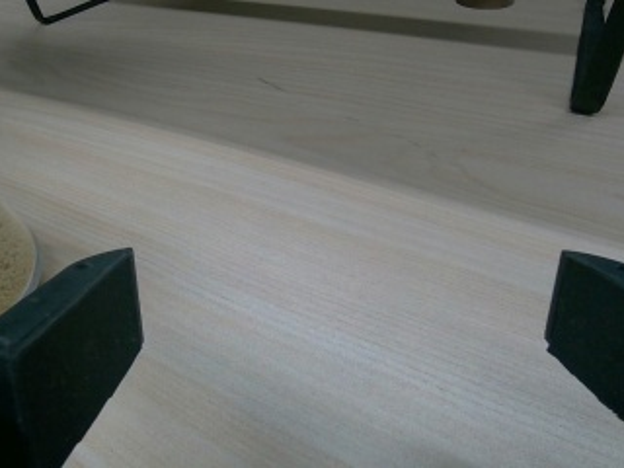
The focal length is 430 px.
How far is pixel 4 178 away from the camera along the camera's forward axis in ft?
0.924

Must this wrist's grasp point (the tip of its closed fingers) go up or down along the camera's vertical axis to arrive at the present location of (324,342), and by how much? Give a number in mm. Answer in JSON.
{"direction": "down", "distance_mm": 40}

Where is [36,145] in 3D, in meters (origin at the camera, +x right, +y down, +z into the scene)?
(-0.206, -0.066, 0.311)

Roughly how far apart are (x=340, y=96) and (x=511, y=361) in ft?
0.790

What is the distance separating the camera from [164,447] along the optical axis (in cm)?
15.3

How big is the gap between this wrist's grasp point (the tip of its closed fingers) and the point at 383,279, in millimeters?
96

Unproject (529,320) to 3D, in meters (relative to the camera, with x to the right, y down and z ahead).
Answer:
(0.093, 0.037, 0.183)

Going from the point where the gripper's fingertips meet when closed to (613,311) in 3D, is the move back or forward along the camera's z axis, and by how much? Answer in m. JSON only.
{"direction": "back", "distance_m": 0.037}

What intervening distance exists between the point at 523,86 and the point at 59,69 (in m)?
0.430

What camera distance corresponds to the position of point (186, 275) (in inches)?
8.32

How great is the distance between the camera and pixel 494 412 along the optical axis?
0.514 feet

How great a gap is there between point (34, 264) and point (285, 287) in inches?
4.83

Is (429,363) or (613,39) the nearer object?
(429,363)

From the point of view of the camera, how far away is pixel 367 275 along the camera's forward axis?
20.6 centimetres

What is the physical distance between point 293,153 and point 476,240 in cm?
13.1

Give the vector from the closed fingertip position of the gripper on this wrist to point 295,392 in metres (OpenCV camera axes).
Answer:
(-0.013, 0.056, 0.053)

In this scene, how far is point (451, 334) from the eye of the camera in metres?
0.181

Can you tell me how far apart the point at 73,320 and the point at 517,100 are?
337mm

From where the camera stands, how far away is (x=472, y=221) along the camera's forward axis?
0.229 metres

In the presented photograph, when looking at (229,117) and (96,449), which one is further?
(229,117)

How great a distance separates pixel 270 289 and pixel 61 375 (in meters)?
0.142

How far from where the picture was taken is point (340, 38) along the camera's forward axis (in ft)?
1.427

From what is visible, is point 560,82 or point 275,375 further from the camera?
point 560,82

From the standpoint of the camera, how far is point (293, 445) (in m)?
0.152

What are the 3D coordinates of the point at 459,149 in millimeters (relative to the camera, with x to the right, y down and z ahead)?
(96, -55, 278)

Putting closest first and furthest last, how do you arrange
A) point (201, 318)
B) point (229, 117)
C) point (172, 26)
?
point (201, 318)
point (229, 117)
point (172, 26)

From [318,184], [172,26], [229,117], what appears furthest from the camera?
[172,26]
